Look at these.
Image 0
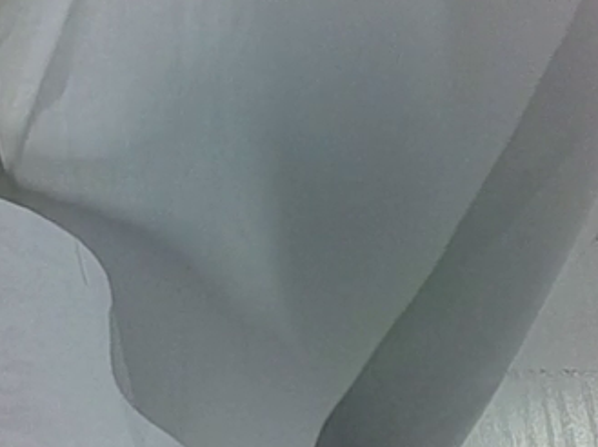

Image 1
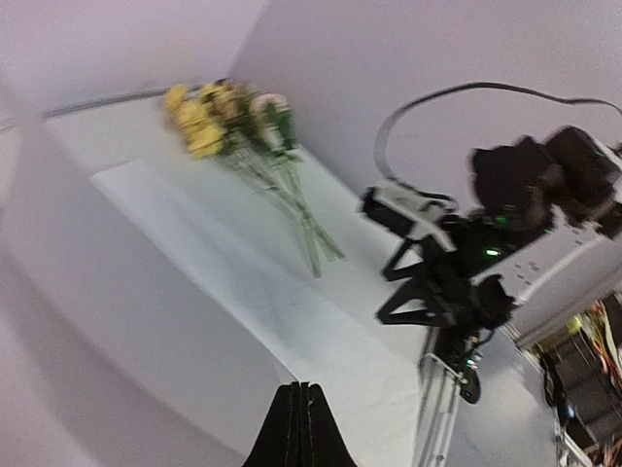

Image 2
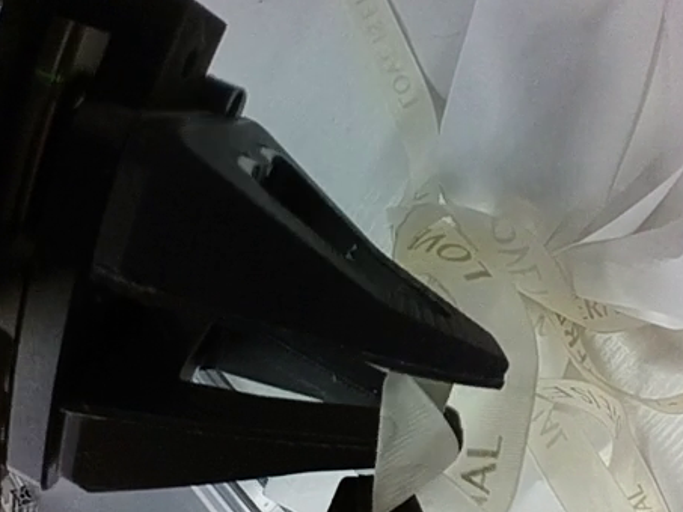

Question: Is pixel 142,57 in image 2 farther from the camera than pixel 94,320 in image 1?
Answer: no

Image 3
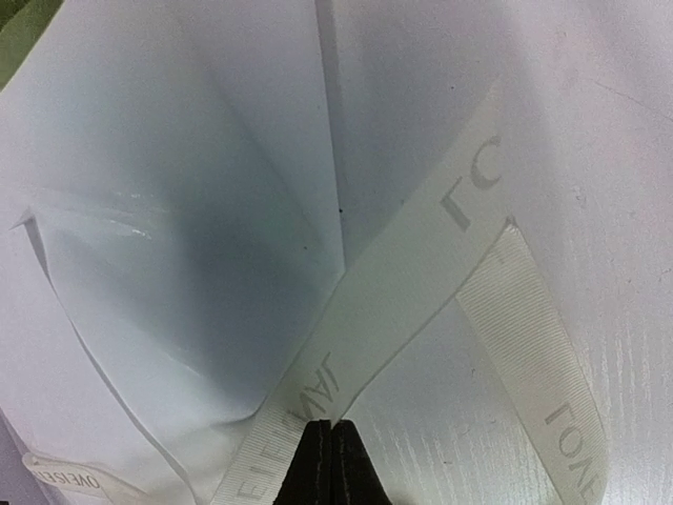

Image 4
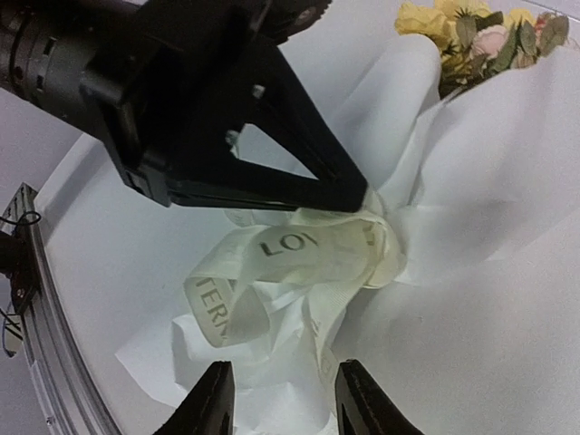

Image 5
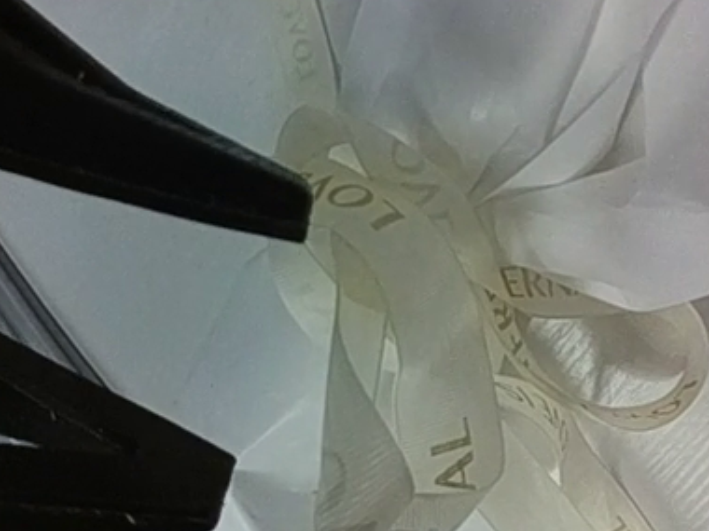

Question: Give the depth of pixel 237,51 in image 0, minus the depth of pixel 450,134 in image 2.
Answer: -3.3 cm

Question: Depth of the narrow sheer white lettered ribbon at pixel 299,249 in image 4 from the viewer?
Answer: 12.1 cm

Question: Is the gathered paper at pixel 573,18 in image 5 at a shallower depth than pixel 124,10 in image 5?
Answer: yes

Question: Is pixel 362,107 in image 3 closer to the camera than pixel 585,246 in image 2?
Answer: yes

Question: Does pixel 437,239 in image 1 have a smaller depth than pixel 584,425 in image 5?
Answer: no

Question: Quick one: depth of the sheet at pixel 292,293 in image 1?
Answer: 46.1 cm

